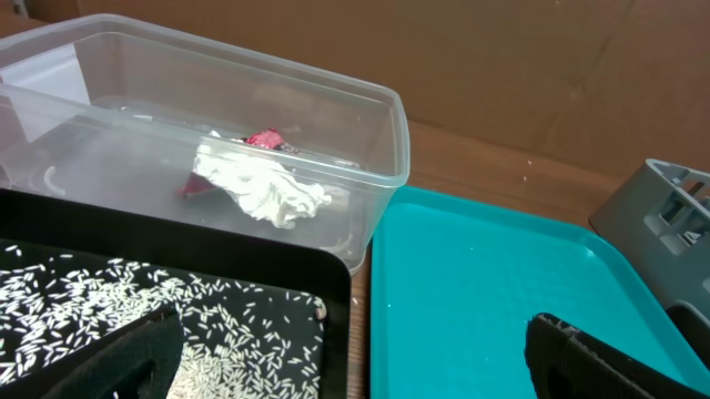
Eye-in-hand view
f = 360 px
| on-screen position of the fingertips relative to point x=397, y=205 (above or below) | Below. |
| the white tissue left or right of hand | Left. |
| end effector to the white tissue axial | 17.2cm. |
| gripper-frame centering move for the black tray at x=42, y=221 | Left by 21.7cm, down by 5.0cm. |
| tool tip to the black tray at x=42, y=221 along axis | 14.4cm. |
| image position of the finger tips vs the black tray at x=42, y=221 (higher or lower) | Lower. |
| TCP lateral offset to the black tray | Left by 21.7cm. |
